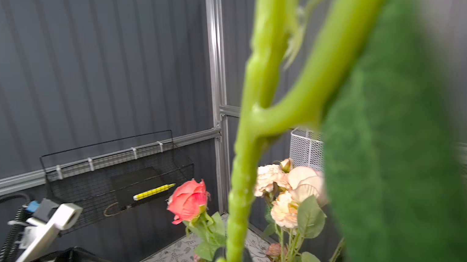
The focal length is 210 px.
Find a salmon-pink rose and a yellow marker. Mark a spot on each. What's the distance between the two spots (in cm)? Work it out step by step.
Salmon-pink rose: pixel (188, 200), depth ~ 32.2 cm
Yellow marker: pixel (151, 192), depth ~ 60.7 cm
Difference in the image plane ~ 17.9 cm
Depth difference = 60.7 - 32.2 = 28.5 cm
Distance = sqrt(difference in the image plane**2 + depth difference**2) = sqrt(17.9**2 + 28.5**2) = 33.7 cm
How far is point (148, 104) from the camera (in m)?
0.702
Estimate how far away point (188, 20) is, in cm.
73.6
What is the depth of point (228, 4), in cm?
73.9
